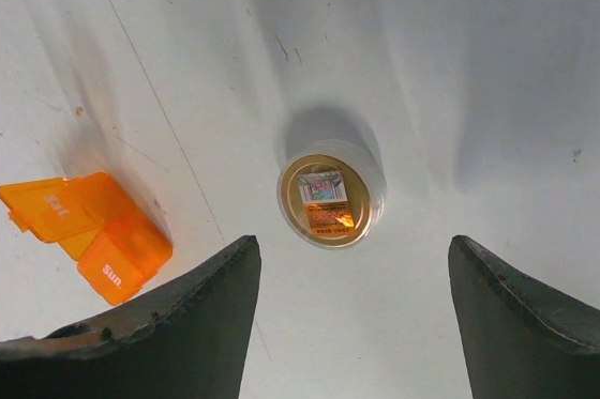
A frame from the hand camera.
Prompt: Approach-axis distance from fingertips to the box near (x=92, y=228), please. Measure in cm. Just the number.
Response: 3.3

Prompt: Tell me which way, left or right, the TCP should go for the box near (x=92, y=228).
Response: left

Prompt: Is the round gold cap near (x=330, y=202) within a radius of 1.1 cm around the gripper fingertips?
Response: no

